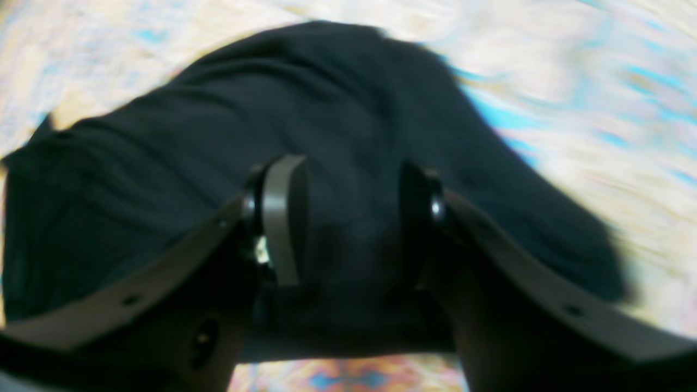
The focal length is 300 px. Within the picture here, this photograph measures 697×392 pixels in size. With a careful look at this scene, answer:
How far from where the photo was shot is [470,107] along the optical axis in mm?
202

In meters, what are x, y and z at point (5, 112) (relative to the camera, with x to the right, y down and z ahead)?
(-0.500, -0.122, 0.425)

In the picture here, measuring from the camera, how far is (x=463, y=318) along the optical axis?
0.079 m

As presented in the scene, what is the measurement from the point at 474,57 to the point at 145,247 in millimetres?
305

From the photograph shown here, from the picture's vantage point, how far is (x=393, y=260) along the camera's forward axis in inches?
7.98

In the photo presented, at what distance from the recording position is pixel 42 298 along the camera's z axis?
0.930 ft

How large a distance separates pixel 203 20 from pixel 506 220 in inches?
13.05

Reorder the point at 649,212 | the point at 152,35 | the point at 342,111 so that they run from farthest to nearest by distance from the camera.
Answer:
1. the point at 152,35
2. the point at 342,111
3. the point at 649,212

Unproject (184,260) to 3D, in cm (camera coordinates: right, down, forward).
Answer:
(-3.7, 1.4, 6.7)

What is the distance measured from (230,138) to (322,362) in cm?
19.3

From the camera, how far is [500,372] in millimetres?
66

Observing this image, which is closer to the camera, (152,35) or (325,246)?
(325,246)

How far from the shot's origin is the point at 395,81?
217 mm

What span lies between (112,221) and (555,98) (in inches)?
14.36

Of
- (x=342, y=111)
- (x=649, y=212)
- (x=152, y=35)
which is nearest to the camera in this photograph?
(x=649, y=212)

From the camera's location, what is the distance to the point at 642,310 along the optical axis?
0.527 ft

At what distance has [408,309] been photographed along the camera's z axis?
195 mm

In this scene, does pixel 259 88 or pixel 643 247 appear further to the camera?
pixel 259 88

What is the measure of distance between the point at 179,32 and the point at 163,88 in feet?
0.216

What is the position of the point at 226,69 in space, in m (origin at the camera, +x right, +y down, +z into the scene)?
(-0.106, -0.111, 0.260)

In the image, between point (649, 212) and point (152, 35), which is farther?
point (152, 35)

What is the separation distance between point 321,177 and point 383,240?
65 mm

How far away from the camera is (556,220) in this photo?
0.575 feet
